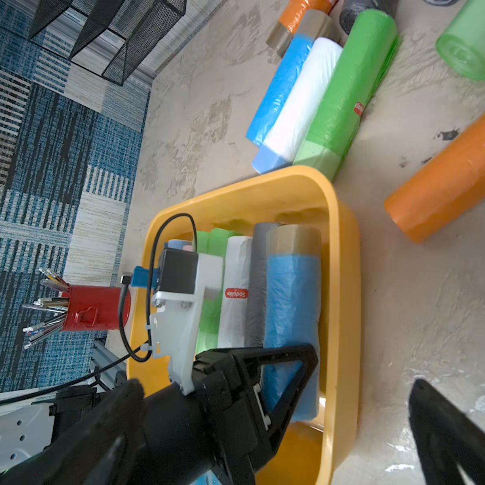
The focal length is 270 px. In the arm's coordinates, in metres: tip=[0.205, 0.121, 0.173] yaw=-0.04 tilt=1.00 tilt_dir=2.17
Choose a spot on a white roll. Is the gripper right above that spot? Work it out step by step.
White roll: pixel (237, 268)
Spot straight below the gripper: (421, 359)
Gap right in the image ≈ -0.162 m
Gap up in the image ≈ 0.079 m
Image right, in the arm's axes = (cos(yaw), sin(yaw)) = (cos(-0.04), sin(-0.04)) = (0.999, -0.040)
Image up, in the arm's axes = (-sin(yaw), cos(yaw)) = (0.040, 0.999)
Move = gap right × image right + gap up × image up = -0.162 × (0.999, -0.040) + 0.079 × (0.040, 0.999) = (-0.159, 0.085) m
Goal = tip + move = (0.205, 0.121) + (-0.159, 0.085) = (0.046, 0.206) m
Length of the move = √((-0.159)² + 0.085²) = 0.180 m
Lined up (within 0.02 m)? 0.180 ≥ 0.02, so no
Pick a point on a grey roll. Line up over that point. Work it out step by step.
Grey roll: pixel (256, 285)
Spot straight below the gripper: (421, 359)
Gap right in the image ≈ -0.137 m
Gap up in the image ≈ 0.060 m
Image right, in the arm's axes = (cos(yaw), sin(yaw)) = (cos(-0.04), sin(-0.04)) = (0.999, -0.040)
Image up, in the arm's axes = (-sin(yaw), cos(yaw)) = (0.040, 0.999)
Move = gap right × image right + gap up × image up = -0.137 × (0.999, -0.040) + 0.060 × (0.040, 0.999) = (-0.134, 0.065) m
Goal = tip + move = (0.205, 0.121) + (-0.134, 0.065) = (0.071, 0.186) m
Length of the move = √((-0.134)² + 0.065²) = 0.149 m
Lined up to begin with (within 0.02 m)? 0.149 ≥ 0.02, so no
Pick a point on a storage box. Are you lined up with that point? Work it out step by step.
Storage box: pixel (343, 268)
Spot straight below the gripper: (421, 359)
Gap right in the image ≈ -0.029 m
Gap up in the image ≈ 0.062 m
Image right, in the arm's axes = (cos(yaw), sin(yaw)) = (cos(-0.04), sin(-0.04)) = (0.999, -0.040)
Image up, in the arm's axes = (-sin(yaw), cos(yaw)) = (0.040, 0.999)
Move = gap right × image right + gap up × image up = -0.029 × (0.999, -0.040) + 0.062 × (0.040, 0.999) = (-0.026, 0.063) m
Goal = tip + move = (0.205, 0.121) + (-0.026, 0.063) = (0.179, 0.184) m
Length of the move = √((-0.026)² + 0.063²) = 0.068 m
Lined up (within 0.02 m)? 0.068 ≥ 0.02, so no
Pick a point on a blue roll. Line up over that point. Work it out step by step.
Blue roll: pixel (290, 302)
Spot straight below the gripper: (421, 359)
Gap right in the image ≈ -0.083 m
Gap up in the image ≈ 0.041 m
Image right, in the arm's axes = (cos(yaw), sin(yaw)) = (cos(-0.04), sin(-0.04)) = (0.999, -0.040)
Image up, in the arm's axes = (-sin(yaw), cos(yaw)) = (0.040, 0.999)
Move = gap right × image right + gap up × image up = -0.083 × (0.999, -0.040) + 0.041 × (0.040, 0.999) = (-0.081, 0.044) m
Goal = tip + move = (0.205, 0.121) + (-0.081, 0.044) = (0.124, 0.165) m
Length of the move = √((-0.081)² + 0.044²) = 0.092 m
Lined up to begin with (within 0.02 m)? 0.092 ≥ 0.02, so no
